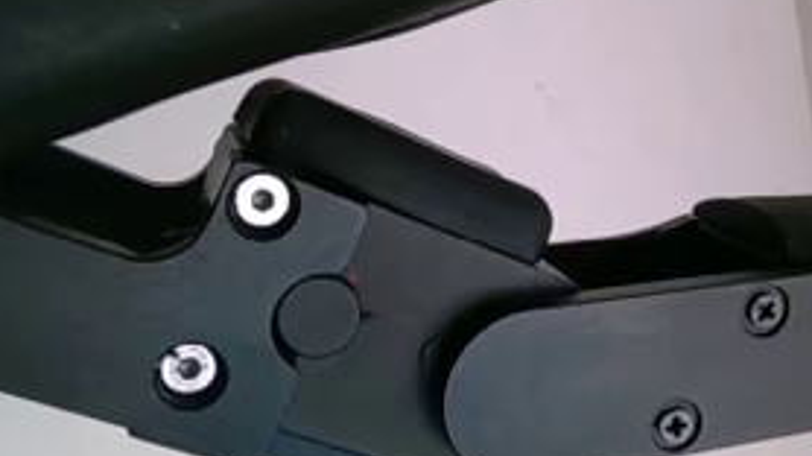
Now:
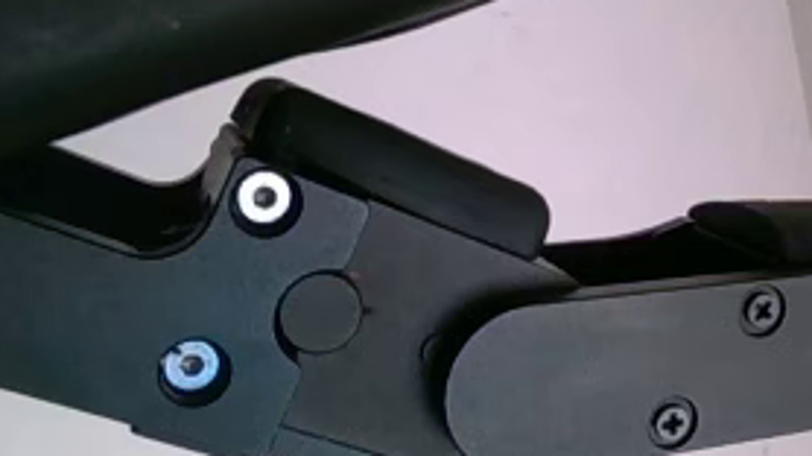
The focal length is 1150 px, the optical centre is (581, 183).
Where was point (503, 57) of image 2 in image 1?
[527, 128]
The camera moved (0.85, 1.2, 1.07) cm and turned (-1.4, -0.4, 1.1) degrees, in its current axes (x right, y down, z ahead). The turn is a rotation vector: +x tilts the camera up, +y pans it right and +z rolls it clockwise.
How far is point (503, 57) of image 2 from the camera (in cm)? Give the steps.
Match in image 1: (527, 128)
Lens distortion: small
Corrected for the turn = (527, 128) rotated by (1.4, 0.4, -1.1) degrees = (534, 101)
Shift in y = 101 - 57 = 44 px
Pixels from centre = 101 - 183 = -82 px
Depth = (focal length * move down - pixels from centre * move ahead) / shift = (1150 * 1.2 - (-82) * 1.07) / 44 = (1380 - (-87.74)) / 44 = 1467.74 / 44 = 33.4 cm
